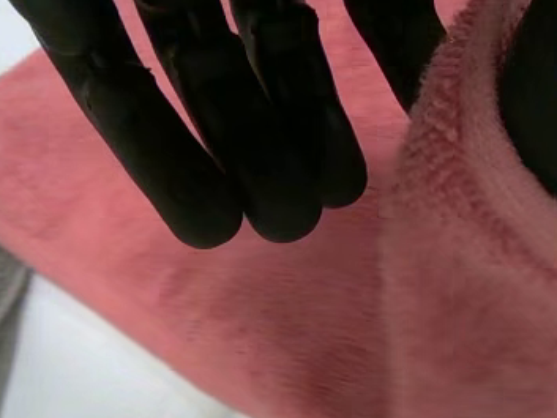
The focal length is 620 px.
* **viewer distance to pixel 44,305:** 28.4 centimeters.
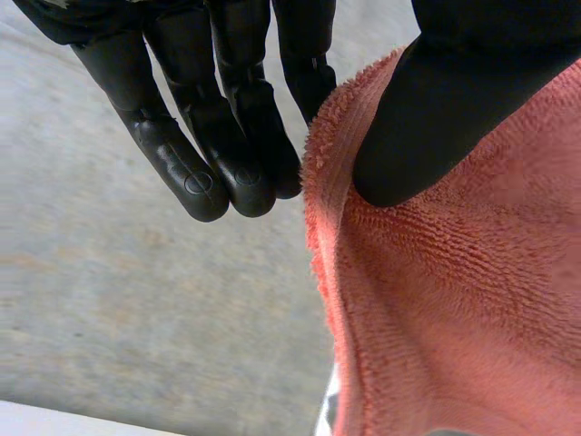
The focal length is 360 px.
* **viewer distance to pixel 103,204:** 61.1 centimeters.
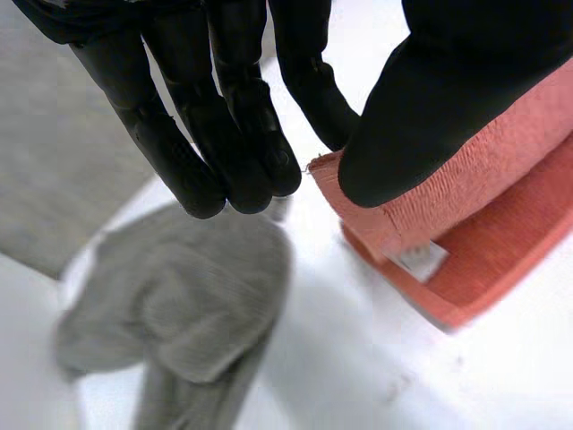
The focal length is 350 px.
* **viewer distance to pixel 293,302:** 34.1 centimeters.
